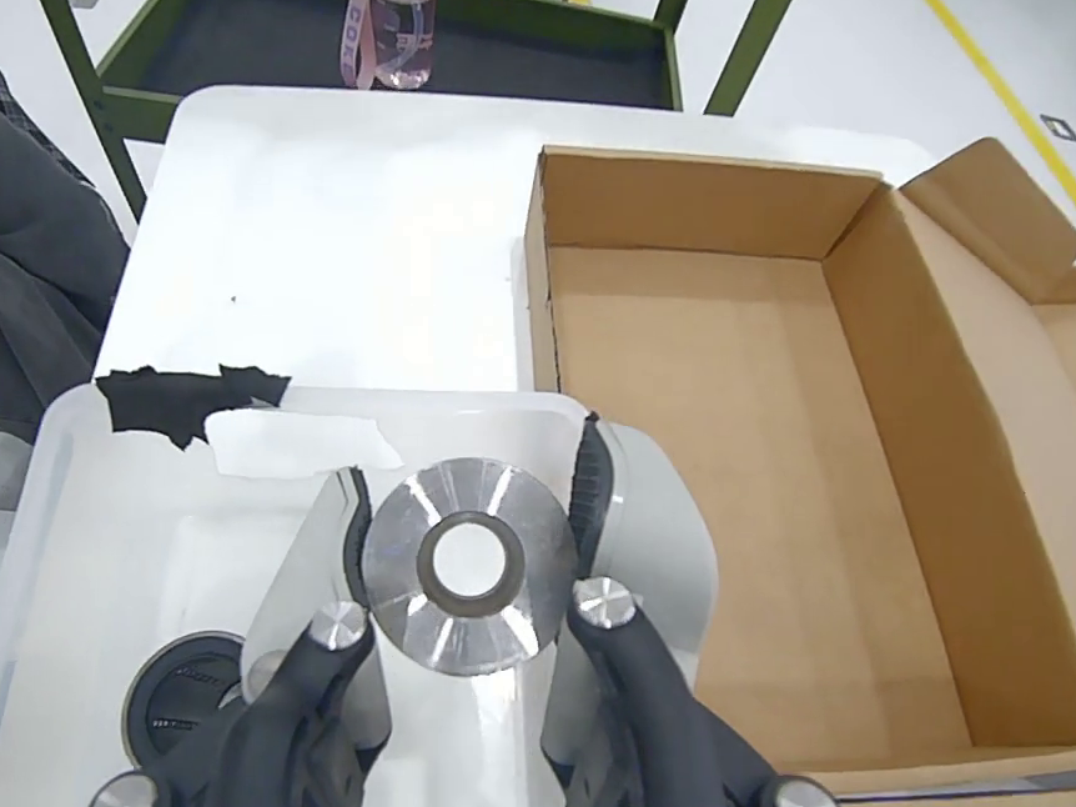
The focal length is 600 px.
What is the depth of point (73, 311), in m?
0.523
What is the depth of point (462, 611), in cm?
11.0
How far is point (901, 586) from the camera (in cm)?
30.5
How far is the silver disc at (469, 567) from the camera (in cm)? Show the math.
Actual size ≈ 4.1 cm
Endpoints: (444, 461), (495, 671)
Apparent size = √((495 − 444)² + (671 − 461)²) = 216 px
Distance = focal length × actual size / apparent size = 600 × 4.1 / 216 = 11.4 cm
